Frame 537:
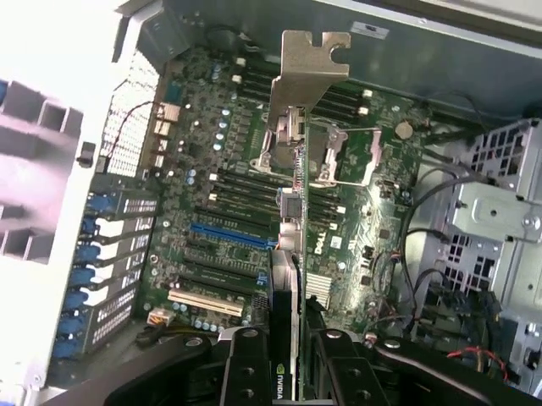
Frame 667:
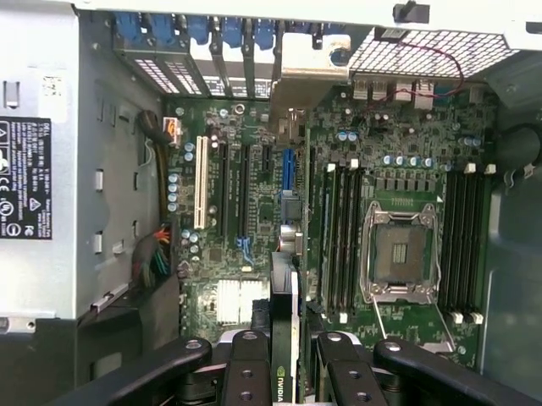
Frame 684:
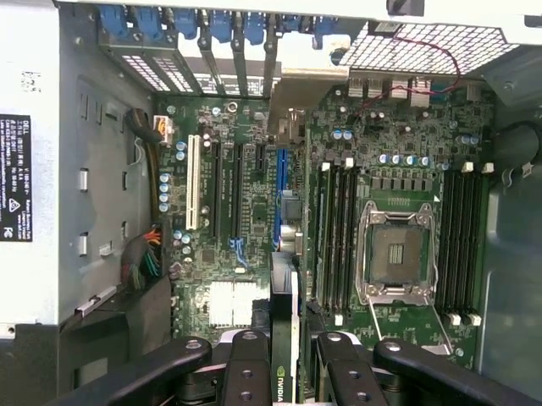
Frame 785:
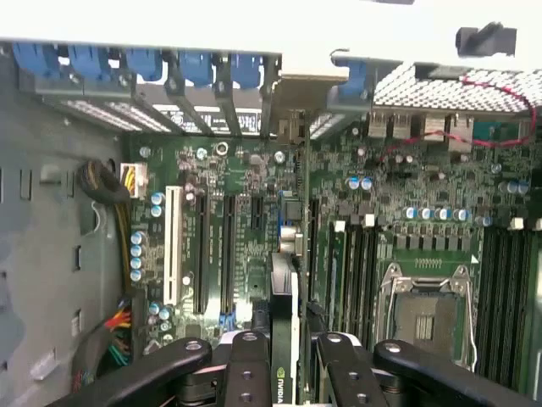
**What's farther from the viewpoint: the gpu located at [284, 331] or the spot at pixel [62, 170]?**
spot at pixel [62, 170]

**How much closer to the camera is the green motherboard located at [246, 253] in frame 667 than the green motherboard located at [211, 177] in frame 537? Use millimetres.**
52

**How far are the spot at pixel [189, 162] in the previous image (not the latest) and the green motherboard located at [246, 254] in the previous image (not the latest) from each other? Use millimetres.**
101

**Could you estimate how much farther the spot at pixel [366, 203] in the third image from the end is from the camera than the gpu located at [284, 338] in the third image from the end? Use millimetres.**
202

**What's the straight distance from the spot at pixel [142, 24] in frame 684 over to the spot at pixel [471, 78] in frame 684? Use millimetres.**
268

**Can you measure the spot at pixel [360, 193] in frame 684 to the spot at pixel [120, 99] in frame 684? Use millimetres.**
223

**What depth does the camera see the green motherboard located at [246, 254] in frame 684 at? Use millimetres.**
322

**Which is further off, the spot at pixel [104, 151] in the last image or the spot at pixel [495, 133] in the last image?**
spot at pixel [495, 133] in the last image

